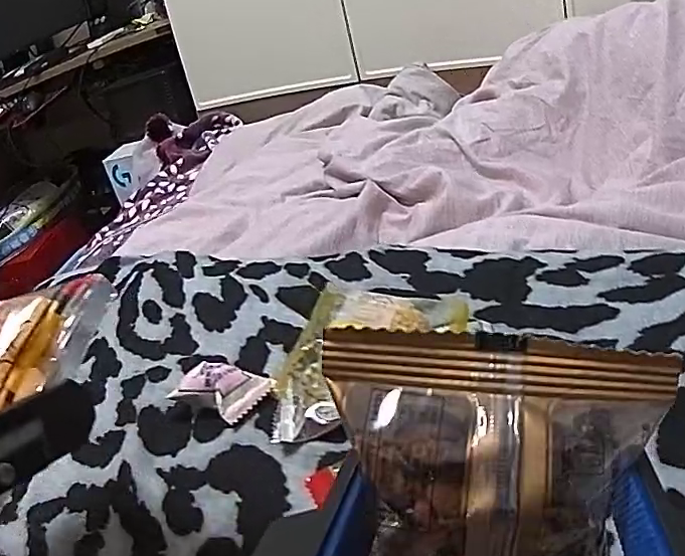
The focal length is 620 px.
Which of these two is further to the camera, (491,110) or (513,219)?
(491,110)

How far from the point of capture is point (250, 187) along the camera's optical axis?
0.864 m

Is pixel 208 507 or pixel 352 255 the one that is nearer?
pixel 208 507

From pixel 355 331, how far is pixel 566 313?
6.78 inches

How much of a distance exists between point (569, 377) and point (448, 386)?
0.022 meters

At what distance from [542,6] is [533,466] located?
3.860 feet

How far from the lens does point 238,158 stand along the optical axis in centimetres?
116.6

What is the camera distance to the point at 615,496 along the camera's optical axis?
0.098 meters

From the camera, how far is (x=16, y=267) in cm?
167.5

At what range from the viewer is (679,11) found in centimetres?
66.0

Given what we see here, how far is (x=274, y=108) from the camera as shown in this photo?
4.648 ft

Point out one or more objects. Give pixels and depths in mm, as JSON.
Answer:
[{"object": "small pink packet", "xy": [222, 389], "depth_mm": 259}]

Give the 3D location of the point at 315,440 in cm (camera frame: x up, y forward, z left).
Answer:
(-6.3, 23.8, 1.2)

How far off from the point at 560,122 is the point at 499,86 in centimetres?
20.5

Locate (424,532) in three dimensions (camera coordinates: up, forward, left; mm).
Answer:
(-46, 106, -14)

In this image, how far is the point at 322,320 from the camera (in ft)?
0.803

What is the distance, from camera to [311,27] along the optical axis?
1.270 m

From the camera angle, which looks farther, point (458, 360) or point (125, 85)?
point (125, 85)
